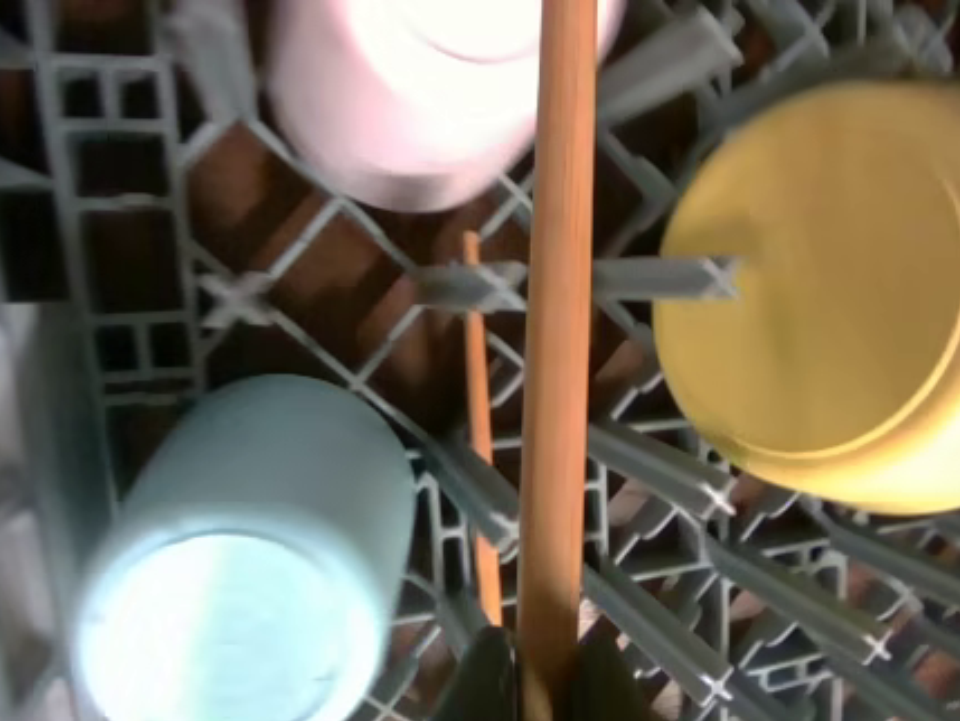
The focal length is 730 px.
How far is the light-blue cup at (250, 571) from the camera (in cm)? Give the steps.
Physical span ≈ 5.3 cm
Opposite edges: (109, 536), (393, 607)
Span in the image = √((393 - 109)² + (607 - 536)²) = 293 px
Distance = focal length × physical span / span in the image = 730 × 5.3 / 293 = 13.2 cm
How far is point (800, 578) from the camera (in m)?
0.239
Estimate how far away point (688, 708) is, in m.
0.291
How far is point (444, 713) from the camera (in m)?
0.070
